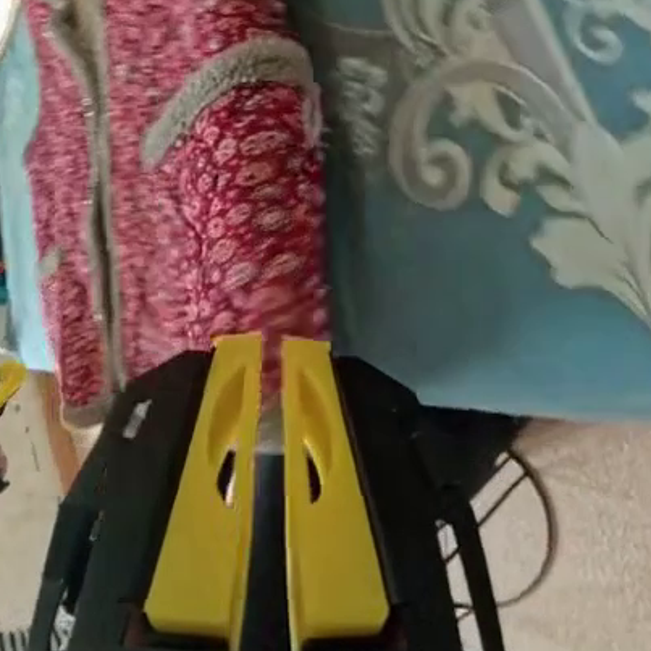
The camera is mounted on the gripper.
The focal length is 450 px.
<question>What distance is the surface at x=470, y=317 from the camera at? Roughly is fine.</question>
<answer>about 204 millimeters</answer>
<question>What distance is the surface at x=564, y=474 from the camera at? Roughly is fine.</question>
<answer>about 698 millimeters</answer>
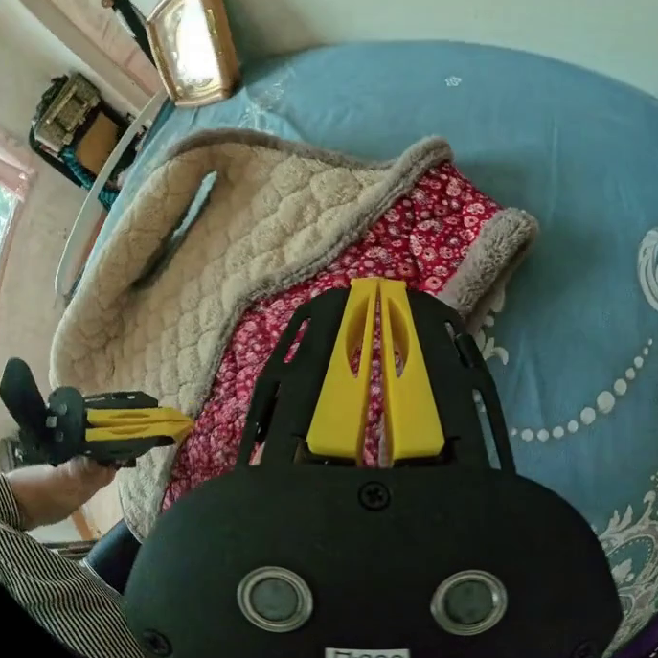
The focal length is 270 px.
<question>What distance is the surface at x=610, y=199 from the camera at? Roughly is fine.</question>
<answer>about 157 millimeters</answer>
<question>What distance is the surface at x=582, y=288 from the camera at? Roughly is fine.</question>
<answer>about 176 millimeters</answer>
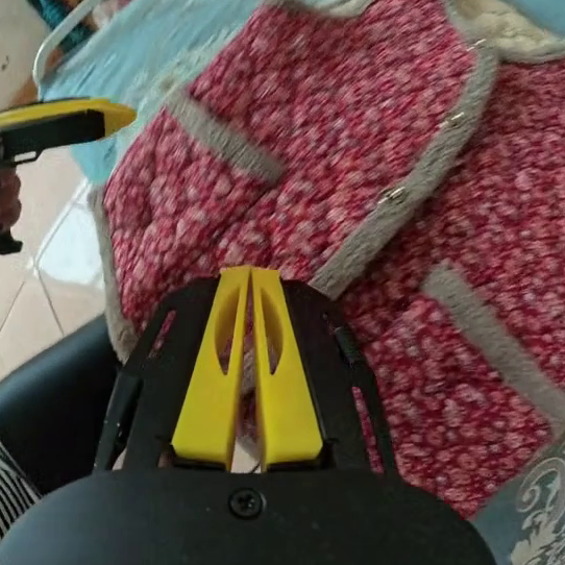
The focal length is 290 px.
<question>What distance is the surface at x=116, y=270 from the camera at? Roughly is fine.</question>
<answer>about 279 millimeters</answer>
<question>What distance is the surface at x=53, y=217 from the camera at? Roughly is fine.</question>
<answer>about 1249 millimeters</answer>
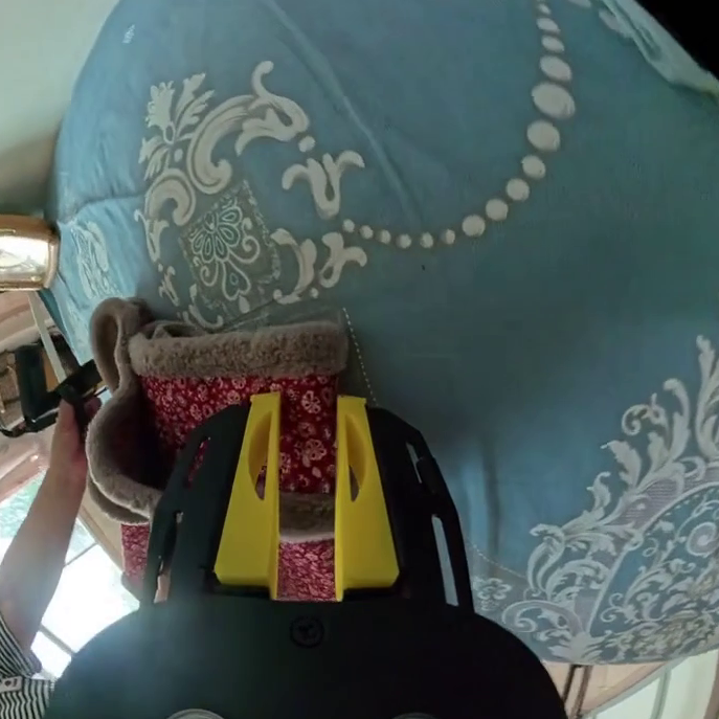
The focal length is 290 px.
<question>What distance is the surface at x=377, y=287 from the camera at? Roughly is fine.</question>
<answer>about 172 millimeters</answer>
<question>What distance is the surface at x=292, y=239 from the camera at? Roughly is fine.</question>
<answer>about 183 millimeters</answer>
